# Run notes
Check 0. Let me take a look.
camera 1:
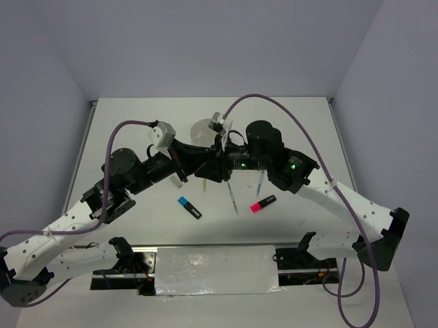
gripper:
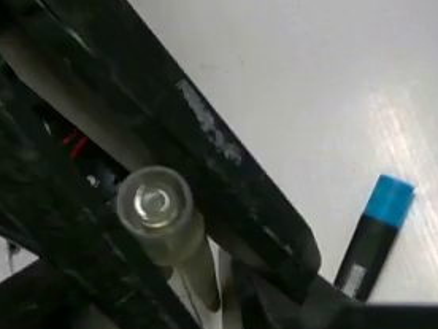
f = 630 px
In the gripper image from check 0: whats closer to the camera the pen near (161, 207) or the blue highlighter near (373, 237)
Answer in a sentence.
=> The nearer one is the pen.
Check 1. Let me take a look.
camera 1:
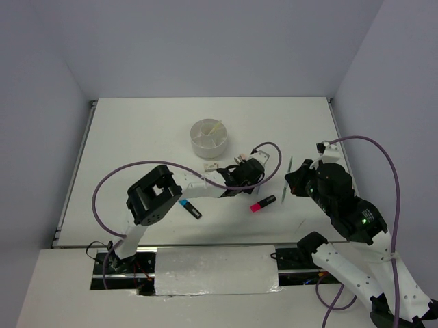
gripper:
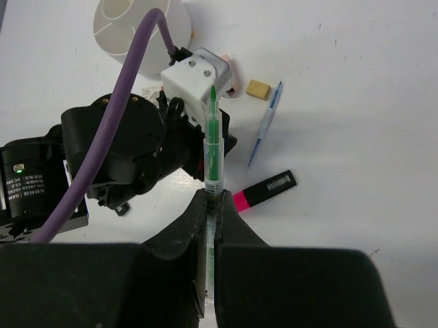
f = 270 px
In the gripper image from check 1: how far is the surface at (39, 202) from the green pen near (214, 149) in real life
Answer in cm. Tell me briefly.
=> Estimated: 15.9 cm.
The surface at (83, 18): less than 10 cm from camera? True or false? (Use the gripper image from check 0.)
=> True
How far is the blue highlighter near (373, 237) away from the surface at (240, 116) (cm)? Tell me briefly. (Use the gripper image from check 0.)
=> Approximately 14.9 cm.
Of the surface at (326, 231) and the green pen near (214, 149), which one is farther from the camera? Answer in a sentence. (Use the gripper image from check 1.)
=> I'd go with the surface at (326, 231).
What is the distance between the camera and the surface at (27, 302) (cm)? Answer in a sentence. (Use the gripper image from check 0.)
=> It's about 8.4 cm away.
